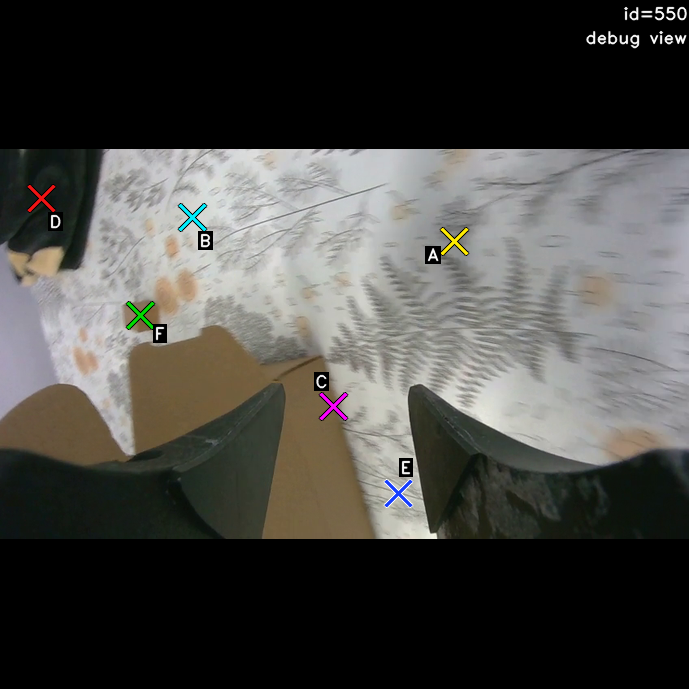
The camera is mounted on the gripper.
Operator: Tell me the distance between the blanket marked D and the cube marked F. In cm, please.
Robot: 16
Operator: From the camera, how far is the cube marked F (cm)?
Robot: 35
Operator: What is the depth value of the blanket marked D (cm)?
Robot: 36
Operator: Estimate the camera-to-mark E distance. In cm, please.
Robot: 26
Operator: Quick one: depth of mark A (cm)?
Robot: 19
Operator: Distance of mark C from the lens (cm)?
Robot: 27
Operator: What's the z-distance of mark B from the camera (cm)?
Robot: 30
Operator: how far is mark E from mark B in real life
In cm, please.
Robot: 29
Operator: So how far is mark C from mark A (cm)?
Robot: 14
